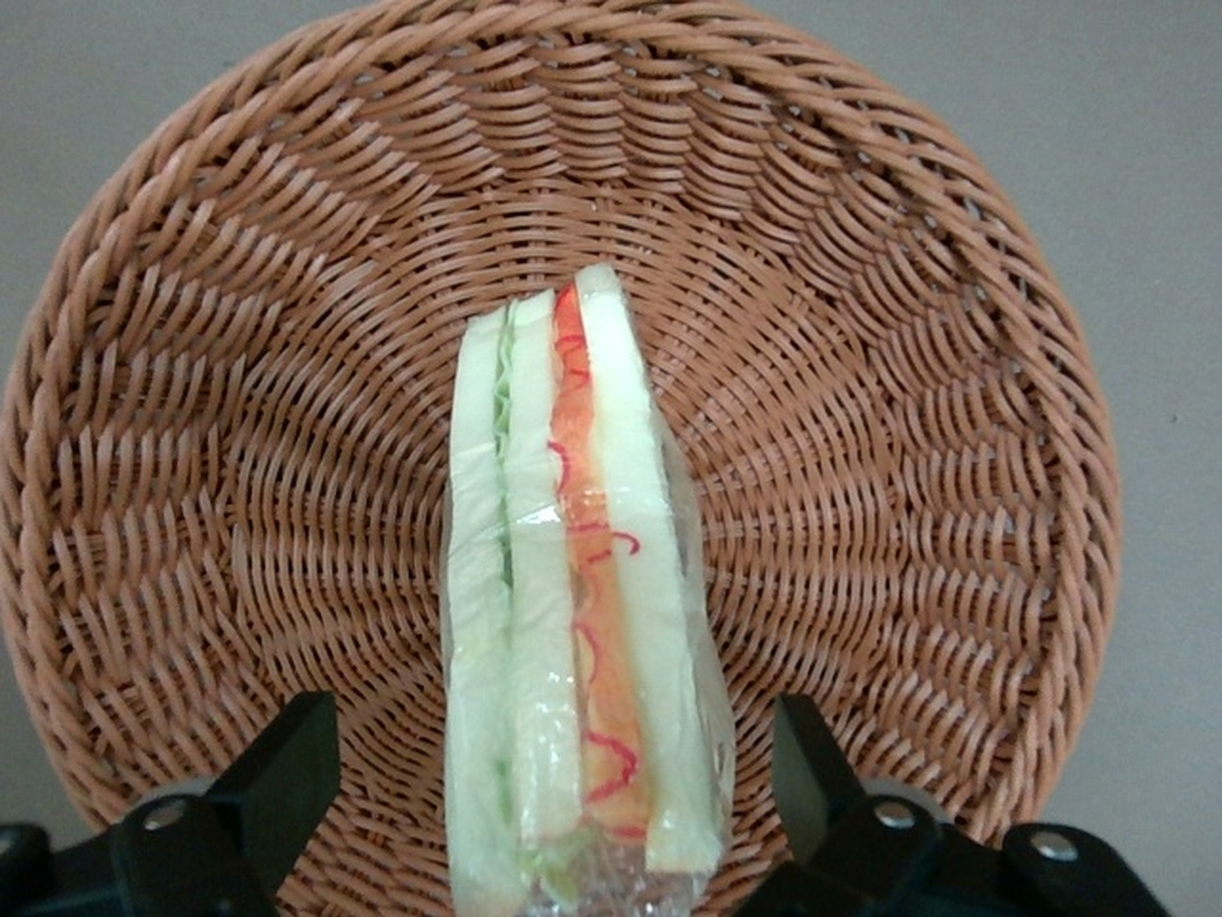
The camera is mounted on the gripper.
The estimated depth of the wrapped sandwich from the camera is 12.9 cm.
